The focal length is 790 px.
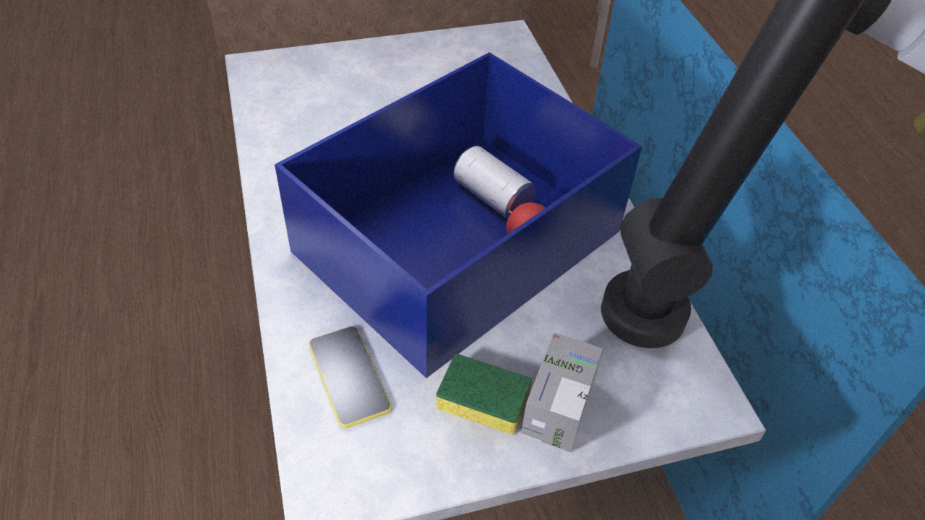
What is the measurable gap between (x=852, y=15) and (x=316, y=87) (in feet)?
3.08

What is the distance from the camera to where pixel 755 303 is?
134.7cm

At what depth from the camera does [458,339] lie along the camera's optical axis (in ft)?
3.39

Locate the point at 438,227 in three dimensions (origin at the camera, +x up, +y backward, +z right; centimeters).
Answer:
(4.9, -121.0, -3.7)

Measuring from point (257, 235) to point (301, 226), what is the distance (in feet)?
0.45

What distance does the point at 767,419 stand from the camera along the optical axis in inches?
54.14

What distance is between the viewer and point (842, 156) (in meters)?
2.63

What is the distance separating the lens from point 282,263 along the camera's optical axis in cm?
115.3

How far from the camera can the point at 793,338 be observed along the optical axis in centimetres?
126.0

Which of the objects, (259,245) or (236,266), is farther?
(236,266)

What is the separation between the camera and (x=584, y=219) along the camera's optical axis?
109.9 cm

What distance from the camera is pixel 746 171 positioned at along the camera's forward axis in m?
0.88

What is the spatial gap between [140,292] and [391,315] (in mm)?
1371

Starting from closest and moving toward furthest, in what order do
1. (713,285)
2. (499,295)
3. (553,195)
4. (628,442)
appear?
(628,442)
(499,295)
(553,195)
(713,285)

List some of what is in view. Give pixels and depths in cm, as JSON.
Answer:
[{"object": "phone", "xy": [350, 377], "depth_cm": 101.8}, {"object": "box", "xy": [561, 391], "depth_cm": 93.5}]

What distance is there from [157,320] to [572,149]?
1.35 m

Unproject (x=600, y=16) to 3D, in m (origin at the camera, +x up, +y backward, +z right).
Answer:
(0.851, -2.768, 0.480)

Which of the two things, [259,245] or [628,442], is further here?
[259,245]
